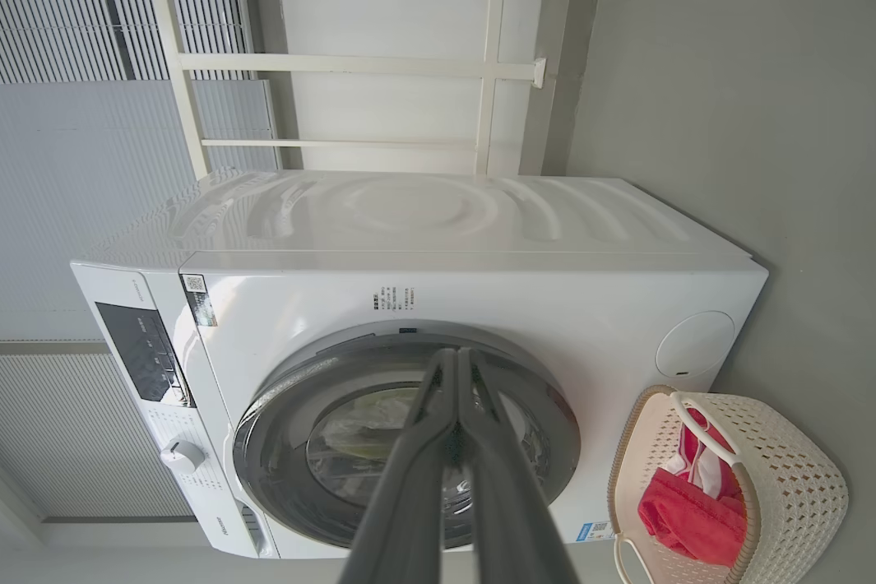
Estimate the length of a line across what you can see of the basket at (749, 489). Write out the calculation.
Physical size ≈ 29.2 cm
Edge pixels: (609, 489), (846, 489)
Size in pixels = 846 - 609 = 237 px
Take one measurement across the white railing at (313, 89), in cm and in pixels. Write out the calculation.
Physical size ≈ 73.3 cm
Edge pixels: (173, 89), (494, 89)
Size in pixels = 494 - 173 = 321 px
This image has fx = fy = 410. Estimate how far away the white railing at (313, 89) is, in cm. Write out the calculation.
Depth = focal length · physical size / size in pixels = 410 · 73.3 / 321 = 93.6 cm
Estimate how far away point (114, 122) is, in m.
1.029
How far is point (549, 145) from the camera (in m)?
1.019
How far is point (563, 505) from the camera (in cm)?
67.0
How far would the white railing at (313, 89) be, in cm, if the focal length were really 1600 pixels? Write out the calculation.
Depth = focal length · physical size / size in pixels = 1600 · 73.3 / 321 = 365.4 cm
